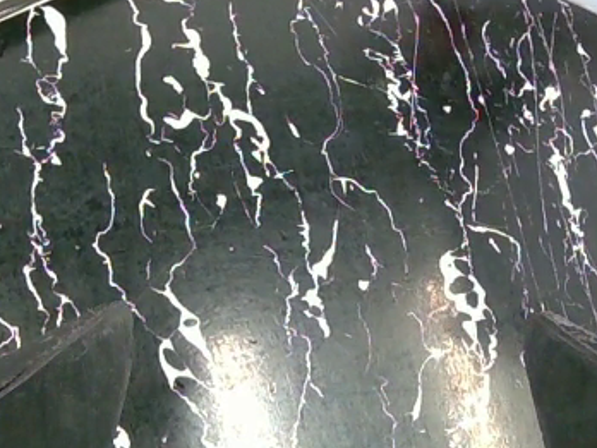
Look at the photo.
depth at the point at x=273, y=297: 14in
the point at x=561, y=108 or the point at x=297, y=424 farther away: the point at x=561, y=108
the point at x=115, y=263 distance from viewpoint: 13in
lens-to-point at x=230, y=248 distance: 14in
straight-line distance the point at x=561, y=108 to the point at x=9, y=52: 13in
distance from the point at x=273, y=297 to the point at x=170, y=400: 3in
